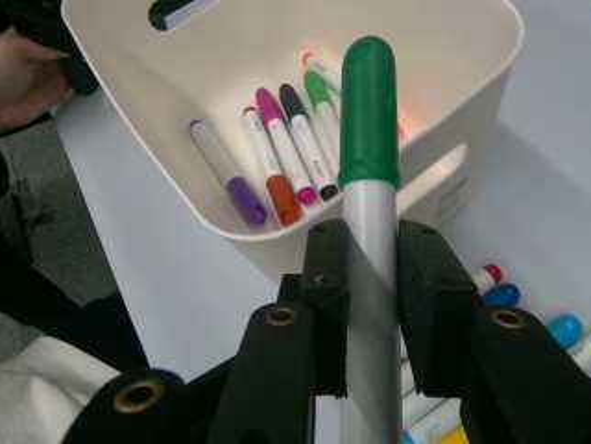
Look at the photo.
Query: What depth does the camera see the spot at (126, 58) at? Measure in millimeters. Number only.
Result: 318
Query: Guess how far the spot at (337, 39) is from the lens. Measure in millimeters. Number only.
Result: 359
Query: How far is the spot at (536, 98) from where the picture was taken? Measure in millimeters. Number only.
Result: 316
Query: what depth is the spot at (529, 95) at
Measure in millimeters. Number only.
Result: 319
